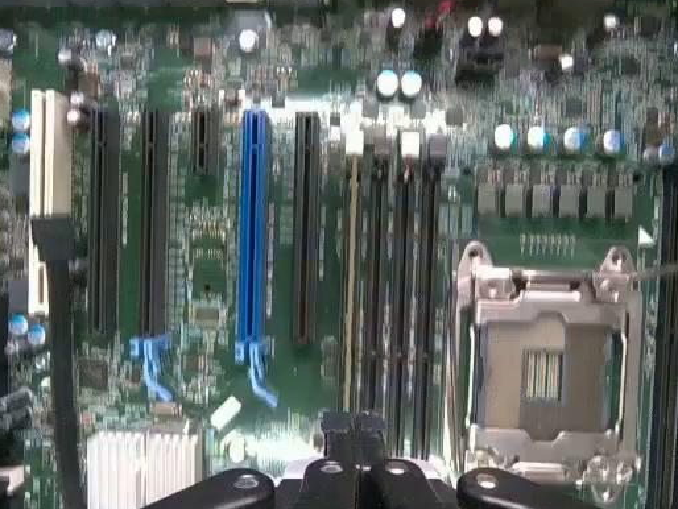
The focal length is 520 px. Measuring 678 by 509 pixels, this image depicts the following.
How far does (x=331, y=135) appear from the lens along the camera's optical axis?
207mm

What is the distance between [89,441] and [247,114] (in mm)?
146

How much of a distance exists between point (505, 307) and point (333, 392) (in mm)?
76

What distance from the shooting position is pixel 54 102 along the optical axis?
0.20 m

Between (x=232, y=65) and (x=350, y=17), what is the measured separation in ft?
0.17

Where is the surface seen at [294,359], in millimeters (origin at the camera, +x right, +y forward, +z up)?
(-18, 209, -42)

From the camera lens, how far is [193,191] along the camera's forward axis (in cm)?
21.0

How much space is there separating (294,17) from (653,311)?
18.4 cm

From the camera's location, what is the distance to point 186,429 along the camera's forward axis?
0.20 metres

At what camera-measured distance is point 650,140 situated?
204 millimetres

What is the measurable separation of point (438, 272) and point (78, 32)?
175 mm

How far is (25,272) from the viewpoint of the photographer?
207mm

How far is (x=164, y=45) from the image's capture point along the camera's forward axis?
0.21 meters

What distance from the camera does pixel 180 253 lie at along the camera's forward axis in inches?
8.26

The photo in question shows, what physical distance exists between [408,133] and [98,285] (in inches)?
5.48

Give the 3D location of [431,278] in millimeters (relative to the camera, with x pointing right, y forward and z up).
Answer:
(36, 205, -10)

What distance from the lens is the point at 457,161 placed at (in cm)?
20.6

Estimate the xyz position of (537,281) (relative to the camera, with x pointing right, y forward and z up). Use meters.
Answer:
(0.078, 0.204, -0.011)
